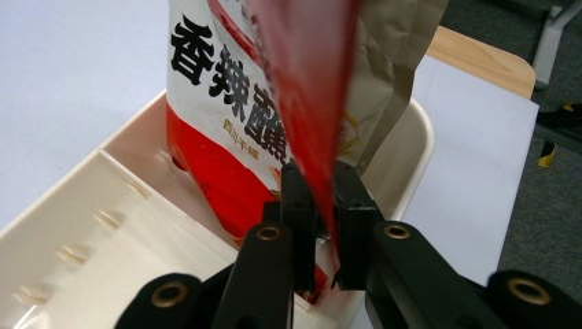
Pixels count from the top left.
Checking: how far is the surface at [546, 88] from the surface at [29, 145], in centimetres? Approximately 156.0 cm
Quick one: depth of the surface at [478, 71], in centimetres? Approximately 29.5 cm
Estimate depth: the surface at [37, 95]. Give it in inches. Approximately 9.2 in
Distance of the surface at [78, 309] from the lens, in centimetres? Approximately 16.4 cm
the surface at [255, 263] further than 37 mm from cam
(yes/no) Yes
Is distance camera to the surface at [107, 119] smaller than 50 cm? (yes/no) Yes
